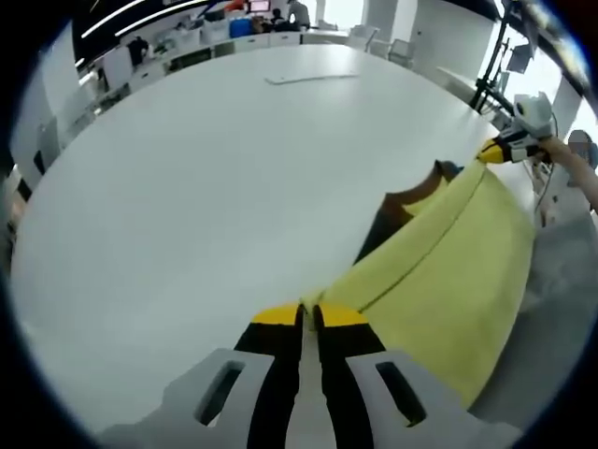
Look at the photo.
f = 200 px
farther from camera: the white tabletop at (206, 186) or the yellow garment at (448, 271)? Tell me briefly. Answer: The white tabletop, by depth.
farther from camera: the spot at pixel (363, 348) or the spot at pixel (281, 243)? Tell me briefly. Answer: The spot at pixel (281, 243), by depth.
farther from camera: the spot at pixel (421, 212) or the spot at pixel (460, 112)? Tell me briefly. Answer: The spot at pixel (460, 112), by depth.
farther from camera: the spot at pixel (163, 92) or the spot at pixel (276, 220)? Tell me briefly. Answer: The spot at pixel (163, 92), by depth.
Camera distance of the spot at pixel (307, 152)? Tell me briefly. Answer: That's 21.9 centimetres.
